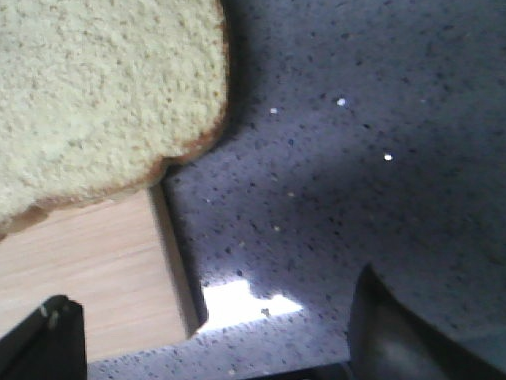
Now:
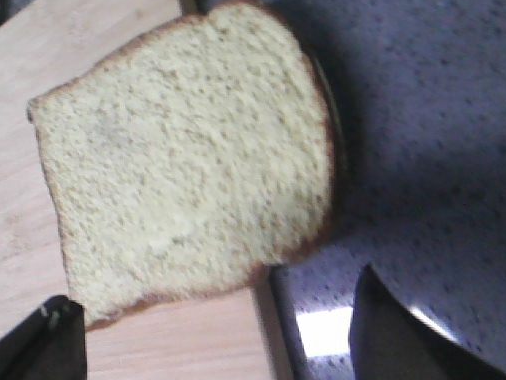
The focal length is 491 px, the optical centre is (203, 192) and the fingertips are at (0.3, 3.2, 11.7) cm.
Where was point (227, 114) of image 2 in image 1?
[128, 17]
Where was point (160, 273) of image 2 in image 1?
[55, 176]
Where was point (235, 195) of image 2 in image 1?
[136, 94]
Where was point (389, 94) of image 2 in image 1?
[270, 16]
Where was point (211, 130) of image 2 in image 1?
[111, 32]
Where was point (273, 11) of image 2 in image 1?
out of view
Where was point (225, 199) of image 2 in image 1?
[126, 98]
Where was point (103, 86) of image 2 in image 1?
out of view
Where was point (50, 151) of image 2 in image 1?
out of view
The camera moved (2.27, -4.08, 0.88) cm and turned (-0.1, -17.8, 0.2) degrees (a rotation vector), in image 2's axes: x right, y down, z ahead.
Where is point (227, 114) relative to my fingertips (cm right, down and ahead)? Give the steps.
In image 1: (128, 17)
Lens distortion: small
Corrected for the turn = (128, 17) rotated by (0.1, 17.8, -0.2) degrees = (281, 16)
Shift in y = 16 − 114 = -98 px
Pixels from centre = 16 − 192 = -176 px
Depth = (focal length × move down − pixels from centre × move ahead) ÷ shift = (491 × (-4.08) − (-176) × 0.88) ÷ (-98) = (-2003.28 − (-154.88)) ÷ (-98) = -1848.4 ÷ (-98) = 18.9 cm
Right of the camera = (x − centre x) × depth ÷ focal length = (227 − 203) × 18.9 ÷ 491 = 0.9 cm
Down from the camera = (y − centre y) × depth ÷ focal length = (114 − 192) × 18.9 ÷ 491 = -3.0 cm
Offset = (right, down, depth) − fingertips = (0.9, -3.0, 18.9) − (0.3, 3.2, 11.7) = (0.6, -6.2, 7.2) cm
Between the fingers? no
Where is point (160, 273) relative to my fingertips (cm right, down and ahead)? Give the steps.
In image 1: (55, 176)
Lens distortion: small
Corrected for the turn = (55, 176) rotated by (0.1, 17.8, -0.2) degrees = (212, 176)
Shift in y = 176 − 273 = -97 px
Pixels from centre = 176 − 192 = -16 px
Depth = (focal length × move down − pixels from centre × move ahead) ÷ shift = (491 × (-4.08) − (-16) × 0.88) ÷ (-97) = (-2003.28 − (-14.08)) ÷ (-97) = -1989.2 ÷ (-97) = 20.5 cm
Right of the camera = (x − centre x) × depth ÷ focal length = (160 − 203) × 20.5 ÷ 491 = -1.8 cm
Down from the camera = (y − centre y) × depth ÷ focal length = (273 − 192) × 20.5 ÷ 491 = 3.4 cm
Offset = (right, down, depth) − fingertips = (-1.8, 3.4, 20.5) − (0.3, 3.2, 11.7) = (-2.1, 0.2, 8.8) cm
Between the fingers? no
